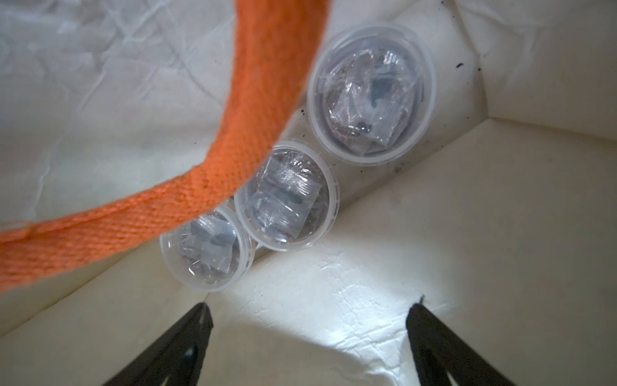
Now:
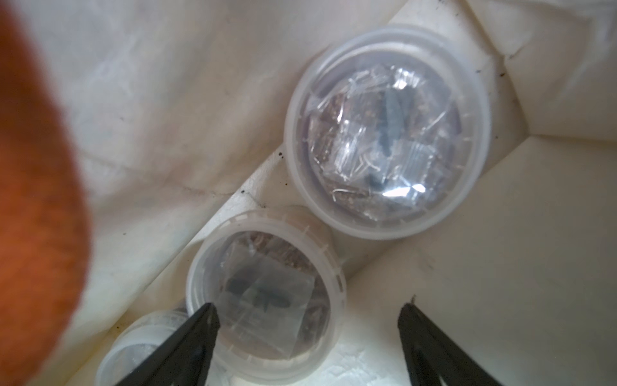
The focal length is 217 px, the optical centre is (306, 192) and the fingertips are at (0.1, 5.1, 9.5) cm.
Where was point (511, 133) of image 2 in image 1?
[477, 115]
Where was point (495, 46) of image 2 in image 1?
[474, 46]
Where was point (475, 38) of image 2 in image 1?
[462, 37]
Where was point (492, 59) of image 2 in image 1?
[473, 56]
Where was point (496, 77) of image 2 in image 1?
[474, 71]
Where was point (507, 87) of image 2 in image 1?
[480, 79]
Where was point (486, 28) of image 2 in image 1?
[468, 31]
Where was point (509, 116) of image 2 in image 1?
[479, 102]
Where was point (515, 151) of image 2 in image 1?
[476, 128]
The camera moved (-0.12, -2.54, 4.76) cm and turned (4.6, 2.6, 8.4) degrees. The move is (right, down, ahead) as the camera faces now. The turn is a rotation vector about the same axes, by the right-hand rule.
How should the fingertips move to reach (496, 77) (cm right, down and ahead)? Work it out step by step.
In image 1: (474, 71)
Lens distortion: small
With the camera's turn undone = (474, 71) rotated by (-4.6, -2.6, -8.4) degrees = (436, 76)
Shift in x = 436 - 496 = -60 px
Pixels from centre = 436 - 306 = 130 px
Depth = (focal length × move right - pixels from centre × move ahead) / shift = (217 × (-0.12) - 130 × 4.76) / (-60) = (-26.04 - 618.8) / (-60) = -644.84 / (-60) = 10.7 cm
Right of the camera ≈ 9.4 cm
Down from the camera ≈ -5.3 cm
Offset = (right, down, depth) - fingertips = (9.4, -5.3, 10.7) - (0.1, 5.1, 9.5) = (9.3, -10.4, 1.2) cm
Would the fingertips close on that exact spot? no
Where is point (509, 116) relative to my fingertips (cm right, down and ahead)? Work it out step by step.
In image 1: (479, 102)
Lens distortion: small
With the camera's turn undone = (479, 102) rotated by (-4.6, -2.6, -8.4) degrees = (446, 102)
Shift in x = 446 - 509 = -63 px
Pixels from centre = 446 - 306 = 140 px
Depth = (focal length × move right - pixels from centre × move ahead) / shift = (217 × (-0.12) - 140 × 4.76) / (-63) = (-26.04 - 666.4) / (-63) = -692.44 / (-63) = 11.0 cm
Right of the camera ≈ 10.3 cm
Down from the camera ≈ -3.6 cm
Offset = (right, down, depth) - fingertips = (10.3, -3.6, 11.0) - (0.1, 5.1, 9.5) = (10.2, -8.7, 1.5) cm
Would the fingertips close on that exact spot? no
